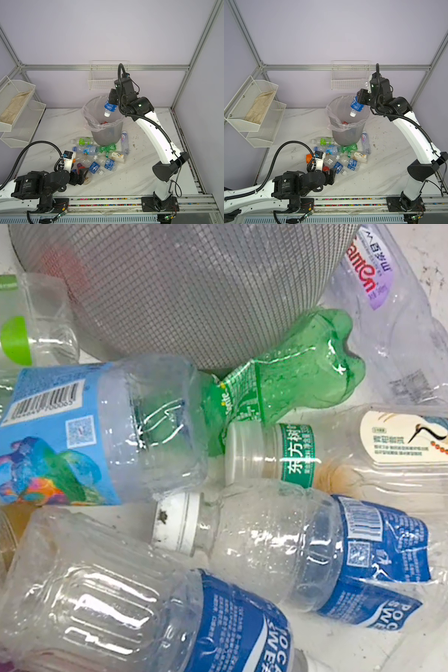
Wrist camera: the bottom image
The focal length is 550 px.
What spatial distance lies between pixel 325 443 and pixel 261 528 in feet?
0.233

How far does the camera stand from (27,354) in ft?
0.975

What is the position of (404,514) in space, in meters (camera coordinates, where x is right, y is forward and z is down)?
(0.097, 0.287, 0.034)

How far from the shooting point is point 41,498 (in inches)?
9.66

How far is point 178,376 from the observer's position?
26.9 cm

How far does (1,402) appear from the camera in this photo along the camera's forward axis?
0.277 meters

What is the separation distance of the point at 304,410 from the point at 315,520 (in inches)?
4.48

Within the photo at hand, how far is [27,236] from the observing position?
0.353 m

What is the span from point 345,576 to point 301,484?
6.6 cm

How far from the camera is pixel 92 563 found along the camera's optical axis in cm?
22.0

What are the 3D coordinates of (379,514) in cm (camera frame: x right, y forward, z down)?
(8.2, 28.1, 3.3)

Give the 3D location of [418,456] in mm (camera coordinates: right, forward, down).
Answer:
(111, 309, 6)

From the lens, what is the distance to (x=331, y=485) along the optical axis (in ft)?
1.032

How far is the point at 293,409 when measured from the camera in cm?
35.3

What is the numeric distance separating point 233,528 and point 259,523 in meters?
0.014

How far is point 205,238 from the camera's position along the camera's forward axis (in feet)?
0.993

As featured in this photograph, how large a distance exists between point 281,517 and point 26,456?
0.121 metres
